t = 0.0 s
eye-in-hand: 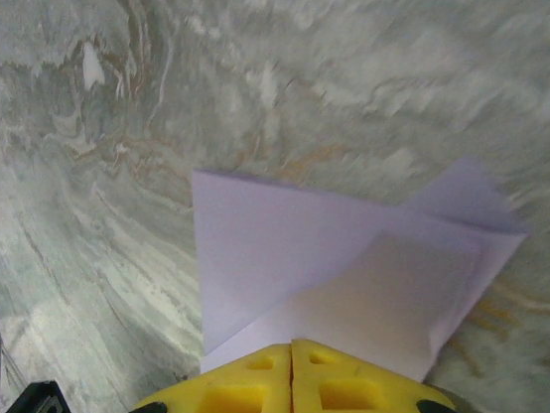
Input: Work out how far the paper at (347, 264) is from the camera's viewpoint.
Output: About 0.079 m
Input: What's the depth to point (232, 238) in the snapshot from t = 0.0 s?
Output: About 0.107 m
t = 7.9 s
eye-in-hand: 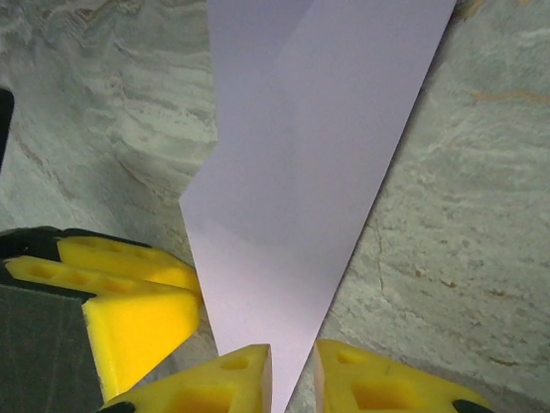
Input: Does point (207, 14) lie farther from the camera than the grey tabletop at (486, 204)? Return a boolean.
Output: True
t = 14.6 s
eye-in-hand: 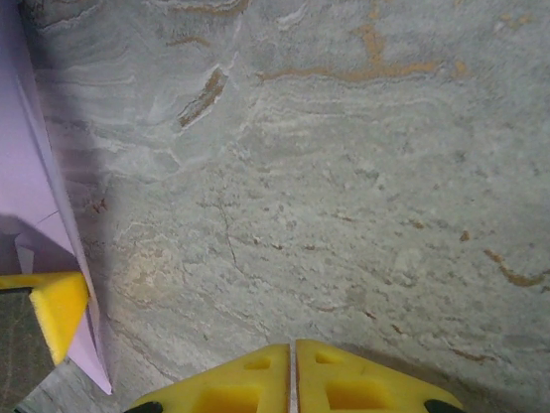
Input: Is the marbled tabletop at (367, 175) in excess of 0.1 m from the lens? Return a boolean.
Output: False
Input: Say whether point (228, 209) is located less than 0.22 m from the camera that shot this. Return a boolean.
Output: True
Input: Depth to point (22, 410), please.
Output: About 0.366 m
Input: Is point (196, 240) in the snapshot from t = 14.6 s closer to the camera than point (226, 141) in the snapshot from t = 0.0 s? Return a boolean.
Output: False
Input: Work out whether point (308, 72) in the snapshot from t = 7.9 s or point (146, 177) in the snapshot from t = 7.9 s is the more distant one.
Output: Point (146, 177) in the snapshot from t = 7.9 s
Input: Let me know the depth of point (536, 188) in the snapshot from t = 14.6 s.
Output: About 0.064 m
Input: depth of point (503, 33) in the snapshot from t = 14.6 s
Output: About 0.062 m
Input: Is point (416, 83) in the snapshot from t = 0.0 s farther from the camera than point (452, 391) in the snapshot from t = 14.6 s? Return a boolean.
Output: False
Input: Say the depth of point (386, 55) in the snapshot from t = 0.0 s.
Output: About 0.065 m
